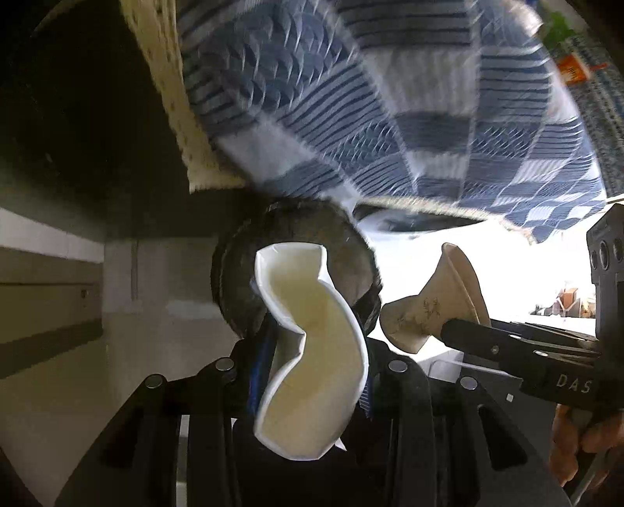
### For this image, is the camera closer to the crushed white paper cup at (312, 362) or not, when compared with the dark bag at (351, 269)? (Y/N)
Y

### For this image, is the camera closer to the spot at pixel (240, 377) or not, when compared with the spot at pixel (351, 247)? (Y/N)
Y

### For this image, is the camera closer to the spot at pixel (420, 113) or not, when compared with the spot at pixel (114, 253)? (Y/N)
Y

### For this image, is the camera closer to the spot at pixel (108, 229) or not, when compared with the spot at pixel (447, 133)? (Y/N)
N

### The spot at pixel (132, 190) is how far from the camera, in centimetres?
about 68.8 centimetres

